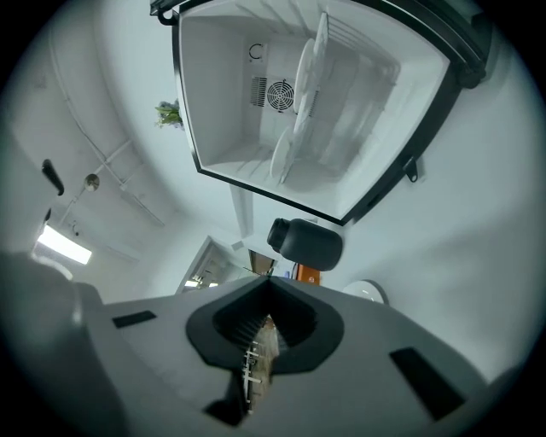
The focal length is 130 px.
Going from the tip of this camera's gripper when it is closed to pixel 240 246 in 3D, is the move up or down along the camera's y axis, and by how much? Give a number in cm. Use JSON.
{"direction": "down", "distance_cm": 55.6}

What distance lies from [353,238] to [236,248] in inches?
95.67

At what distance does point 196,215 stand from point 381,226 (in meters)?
2.61

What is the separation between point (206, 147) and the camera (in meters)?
0.32

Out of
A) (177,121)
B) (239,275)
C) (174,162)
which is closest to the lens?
(177,121)

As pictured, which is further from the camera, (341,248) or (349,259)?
(341,248)

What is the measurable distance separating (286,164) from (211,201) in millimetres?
1496

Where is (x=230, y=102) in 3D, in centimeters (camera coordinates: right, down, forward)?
(-12.4, -33.7, 30.4)

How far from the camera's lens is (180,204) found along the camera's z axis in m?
2.11

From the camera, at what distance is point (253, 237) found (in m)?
2.28

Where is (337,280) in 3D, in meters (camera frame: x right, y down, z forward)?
(0.177, 0.177, 0.306)

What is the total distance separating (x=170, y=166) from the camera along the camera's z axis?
1211 mm

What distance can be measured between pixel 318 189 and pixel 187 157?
1.22 m

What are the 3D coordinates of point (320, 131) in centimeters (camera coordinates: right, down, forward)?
(14.9, -25.7, 34.3)

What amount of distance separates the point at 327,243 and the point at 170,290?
2681 millimetres

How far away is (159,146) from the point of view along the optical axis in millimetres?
990

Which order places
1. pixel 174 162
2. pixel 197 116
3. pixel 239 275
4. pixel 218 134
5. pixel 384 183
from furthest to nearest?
pixel 239 275 > pixel 174 162 > pixel 218 134 > pixel 197 116 > pixel 384 183

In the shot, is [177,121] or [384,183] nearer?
[384,183]

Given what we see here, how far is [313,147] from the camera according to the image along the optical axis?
389 millimetres

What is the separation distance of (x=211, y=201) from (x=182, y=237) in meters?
1.38

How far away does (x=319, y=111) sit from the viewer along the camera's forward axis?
297 mm

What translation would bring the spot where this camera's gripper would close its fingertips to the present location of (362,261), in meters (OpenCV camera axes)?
(0.207, 0.050, 0.136)

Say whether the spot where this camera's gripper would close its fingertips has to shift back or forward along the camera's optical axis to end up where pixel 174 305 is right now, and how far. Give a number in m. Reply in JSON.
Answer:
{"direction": "back", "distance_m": 0.057}

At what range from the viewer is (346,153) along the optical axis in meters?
0.35

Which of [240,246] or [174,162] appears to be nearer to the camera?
[174,162]

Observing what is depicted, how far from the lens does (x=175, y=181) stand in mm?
1470

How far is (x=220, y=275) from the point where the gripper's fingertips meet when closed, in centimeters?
576.8
